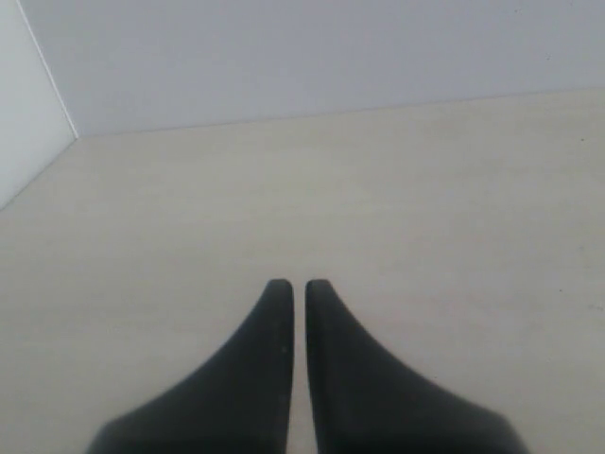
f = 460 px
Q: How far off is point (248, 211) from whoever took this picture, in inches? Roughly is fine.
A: 19in
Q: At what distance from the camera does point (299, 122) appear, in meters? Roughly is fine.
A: 0.64m
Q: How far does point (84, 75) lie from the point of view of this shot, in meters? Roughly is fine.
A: 0.63m
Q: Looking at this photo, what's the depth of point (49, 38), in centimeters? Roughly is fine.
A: 60cm
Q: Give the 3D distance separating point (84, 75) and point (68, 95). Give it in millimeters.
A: 43mm
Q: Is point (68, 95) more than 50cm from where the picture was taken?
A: yes
